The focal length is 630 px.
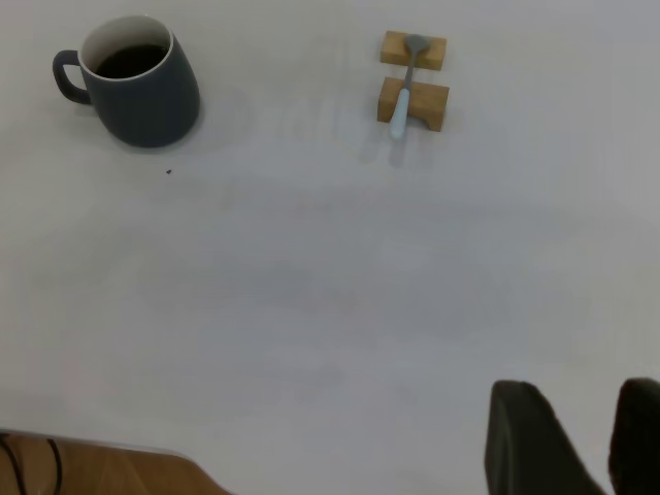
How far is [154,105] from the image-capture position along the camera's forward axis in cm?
53.1

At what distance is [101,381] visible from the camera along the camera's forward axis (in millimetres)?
473

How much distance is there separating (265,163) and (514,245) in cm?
22.6

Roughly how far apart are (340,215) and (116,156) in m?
0.21

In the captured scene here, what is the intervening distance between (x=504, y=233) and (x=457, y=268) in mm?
53

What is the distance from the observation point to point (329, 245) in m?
0.52

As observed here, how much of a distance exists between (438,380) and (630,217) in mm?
218

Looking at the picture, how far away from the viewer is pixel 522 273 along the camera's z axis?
0.50 metres

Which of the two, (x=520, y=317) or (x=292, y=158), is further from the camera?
(x=292, y=158)

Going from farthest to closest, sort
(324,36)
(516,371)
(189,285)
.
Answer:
(324,36), (189,285), (516,371)

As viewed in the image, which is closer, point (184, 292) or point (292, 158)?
point (184, 292)

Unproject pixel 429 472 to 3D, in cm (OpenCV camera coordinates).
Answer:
(7.2, 15.2, 43.6)

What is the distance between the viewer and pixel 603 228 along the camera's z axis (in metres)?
0.52

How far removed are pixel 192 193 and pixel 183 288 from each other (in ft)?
0.30

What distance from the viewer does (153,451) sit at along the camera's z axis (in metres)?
0.45

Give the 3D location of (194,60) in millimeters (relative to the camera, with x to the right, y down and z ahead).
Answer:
(-129, -191, 623)

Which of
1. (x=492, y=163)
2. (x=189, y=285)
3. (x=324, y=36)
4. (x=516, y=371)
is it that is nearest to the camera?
(x=516, y=371)

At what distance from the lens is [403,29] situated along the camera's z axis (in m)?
0.63

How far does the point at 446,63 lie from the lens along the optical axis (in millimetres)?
611

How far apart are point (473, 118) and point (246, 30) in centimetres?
24.6

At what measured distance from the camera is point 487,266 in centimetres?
50.8

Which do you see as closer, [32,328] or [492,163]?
[32,328]

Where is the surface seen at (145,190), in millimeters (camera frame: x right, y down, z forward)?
(-157, -55, 552)
